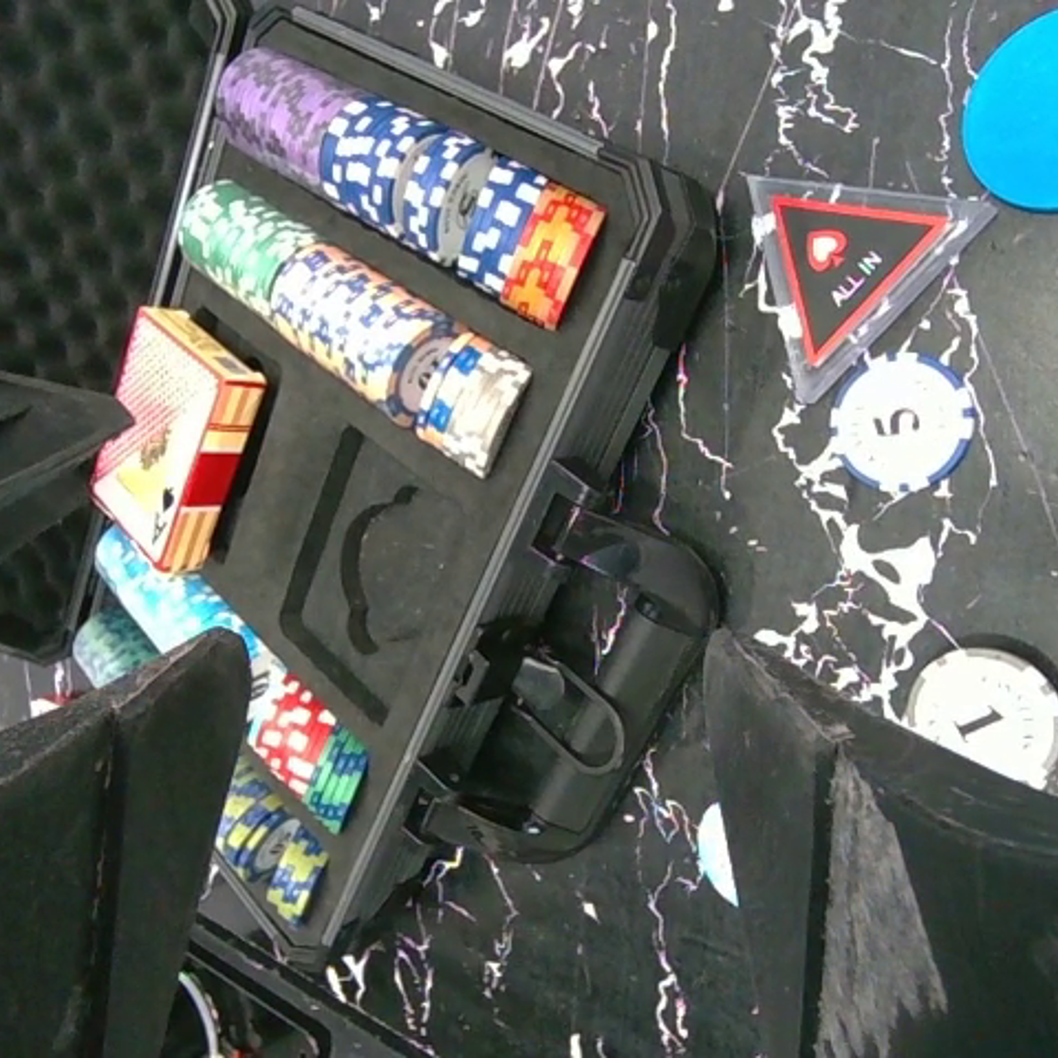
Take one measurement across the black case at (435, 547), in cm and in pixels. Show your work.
True size ≈ 26.9 cm
Edges: (435, 69), (435, 849)
Size in pixels = 849 − 69 = 780 px
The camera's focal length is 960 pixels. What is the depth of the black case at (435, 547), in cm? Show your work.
Distance = focal length × true size ÷ size in pixels = 960 × 26.9 ÷ 780 = 33.1 cm
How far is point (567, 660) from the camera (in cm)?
35.3
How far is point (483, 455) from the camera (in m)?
0.291
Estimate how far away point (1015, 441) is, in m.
0.258
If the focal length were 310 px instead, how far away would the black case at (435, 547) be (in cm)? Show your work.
Distance = focal length × true size ÷ size in pixels = 310 × 26.9 ÷ 780 = 10.7 cm
